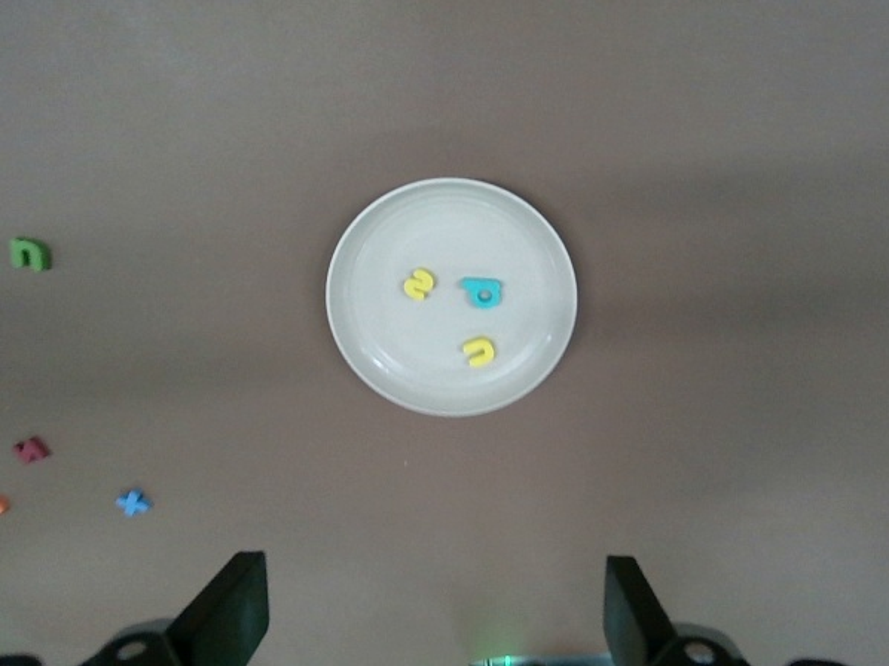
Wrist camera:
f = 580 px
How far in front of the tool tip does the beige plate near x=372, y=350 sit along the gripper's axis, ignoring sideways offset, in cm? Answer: ~33 centimetres
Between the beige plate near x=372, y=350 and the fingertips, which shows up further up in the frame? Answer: The beige plate near x=372, y=350
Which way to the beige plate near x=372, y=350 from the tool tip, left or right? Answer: Left
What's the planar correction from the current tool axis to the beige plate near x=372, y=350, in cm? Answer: 8 centimetres to the left, then 3 centimetres up
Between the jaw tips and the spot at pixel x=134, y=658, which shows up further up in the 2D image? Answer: The jaw tips
